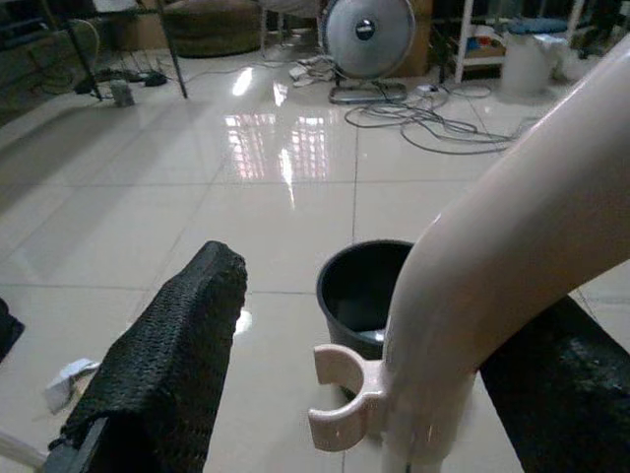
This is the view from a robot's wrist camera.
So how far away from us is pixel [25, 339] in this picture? ~95.1 centimeters.
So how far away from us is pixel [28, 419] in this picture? ~79.8 centimeters.
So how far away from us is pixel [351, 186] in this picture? ~131.5 centimeters.
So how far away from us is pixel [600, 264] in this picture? ~7.2 centimeters.
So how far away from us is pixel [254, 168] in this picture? ~147.6 centimeters.
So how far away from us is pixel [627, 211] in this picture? ~7.3 centimeters.
